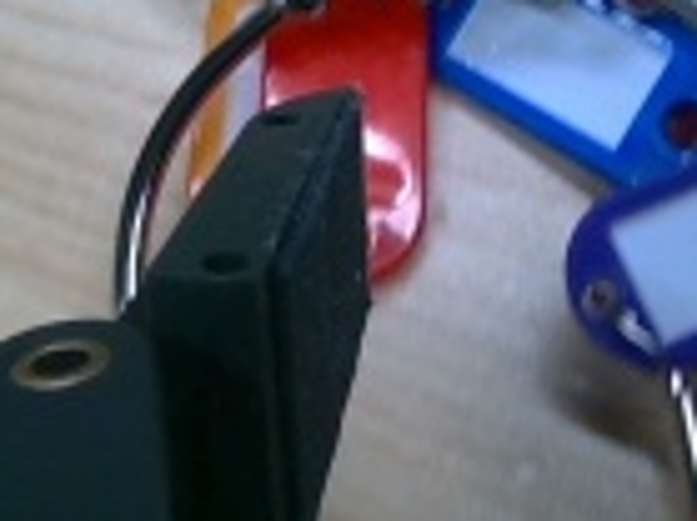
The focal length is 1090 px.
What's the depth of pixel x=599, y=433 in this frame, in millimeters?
127 millimeters from the camera.
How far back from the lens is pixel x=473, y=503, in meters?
The camera is 0.126 meters from pixel x=473, y=503.
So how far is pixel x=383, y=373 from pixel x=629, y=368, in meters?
About 0.029 meters apart.
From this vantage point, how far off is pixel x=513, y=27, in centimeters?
The camera is 14.3 centimeters from pixel x=513, y=27.
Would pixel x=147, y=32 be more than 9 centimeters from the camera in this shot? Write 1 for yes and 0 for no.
1
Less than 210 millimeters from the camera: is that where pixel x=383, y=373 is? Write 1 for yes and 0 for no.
1
